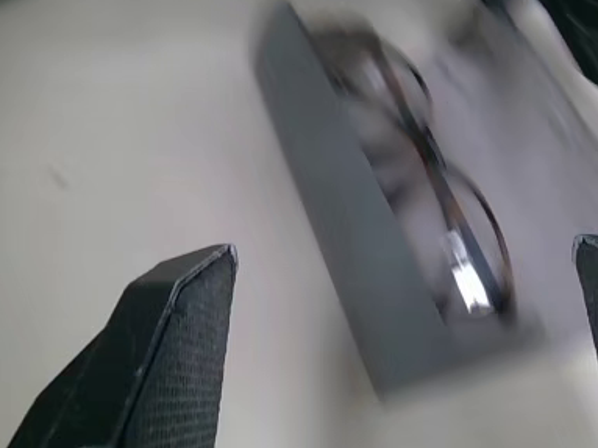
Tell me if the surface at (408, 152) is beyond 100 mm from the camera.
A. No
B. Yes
B.
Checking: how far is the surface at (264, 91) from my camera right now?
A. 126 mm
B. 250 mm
B.
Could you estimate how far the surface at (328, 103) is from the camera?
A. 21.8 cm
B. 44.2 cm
A.
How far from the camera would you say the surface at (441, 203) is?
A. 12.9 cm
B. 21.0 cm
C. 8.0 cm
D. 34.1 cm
B.
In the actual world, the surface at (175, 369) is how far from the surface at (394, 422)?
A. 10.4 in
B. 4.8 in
B.
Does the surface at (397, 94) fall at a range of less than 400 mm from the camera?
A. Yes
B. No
A.
